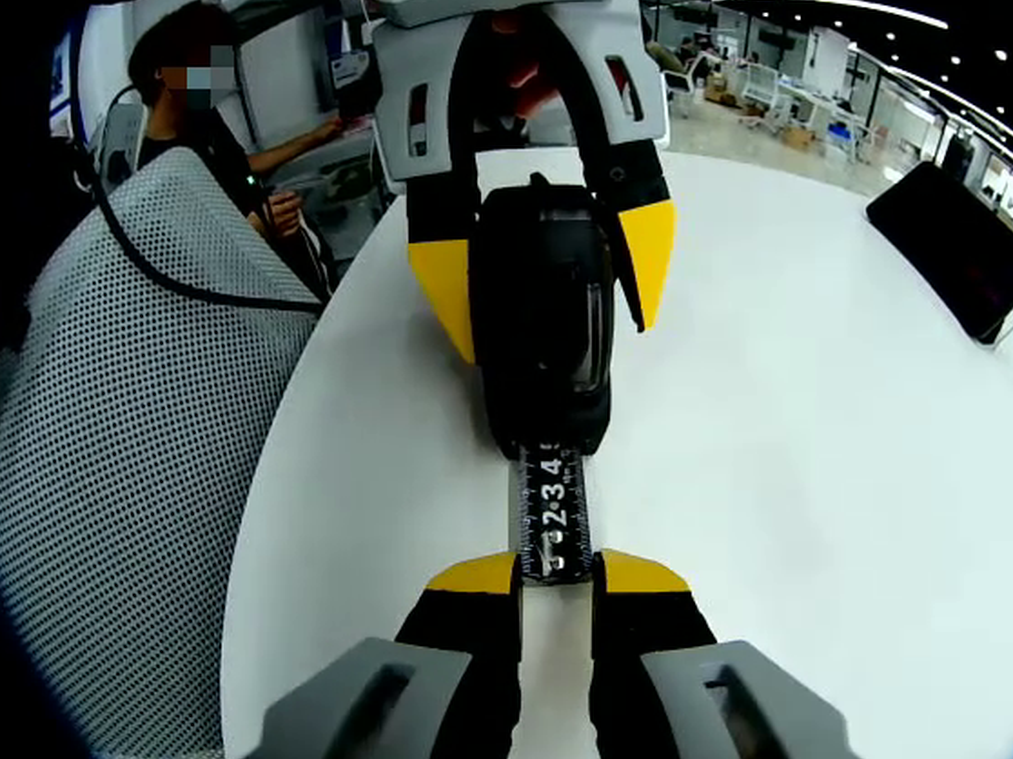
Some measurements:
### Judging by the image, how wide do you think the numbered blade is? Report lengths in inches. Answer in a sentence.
From the image, the width of the numbered blade is estimated at 0.9 inches.

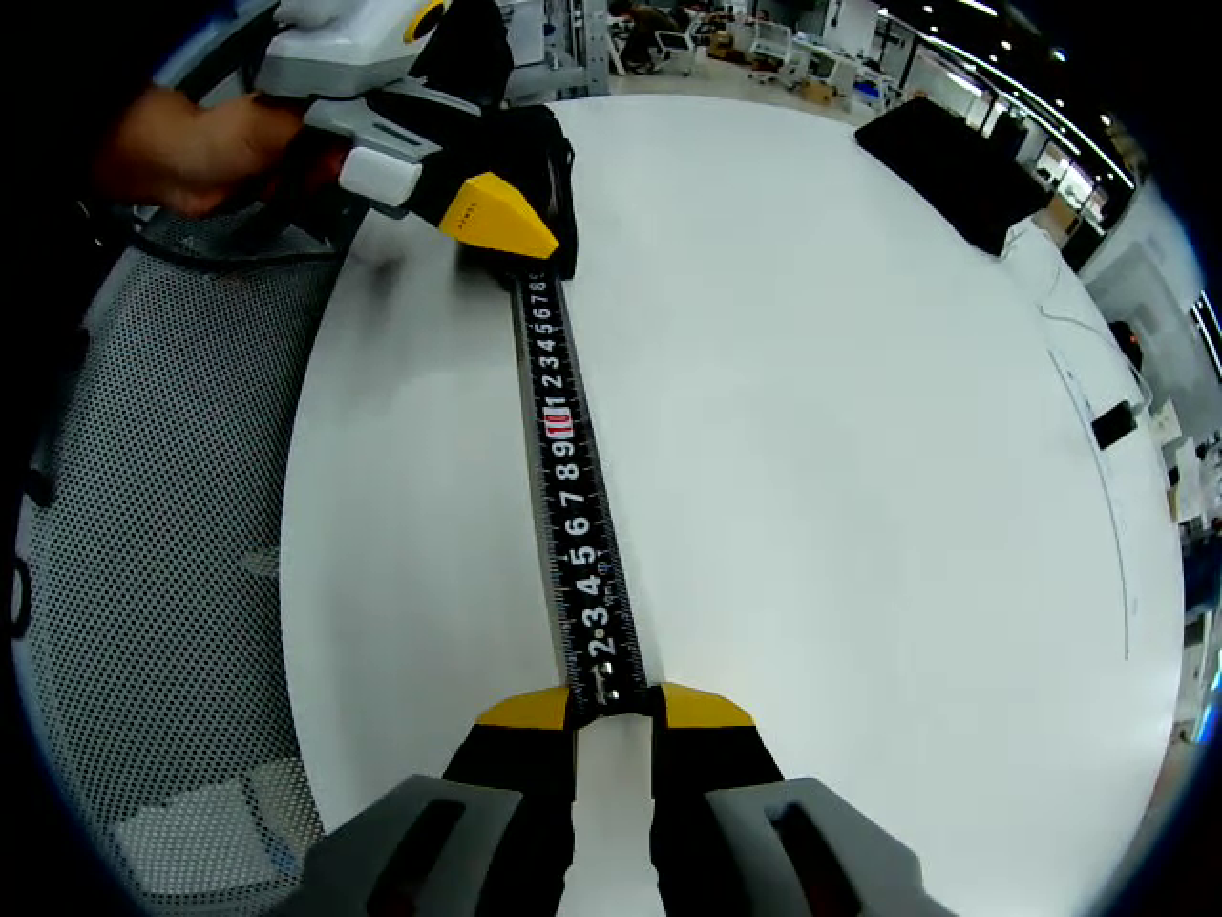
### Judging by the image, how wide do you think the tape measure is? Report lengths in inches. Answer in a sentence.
From the image, the width of the tape measure is estimated at 0.9 inches.

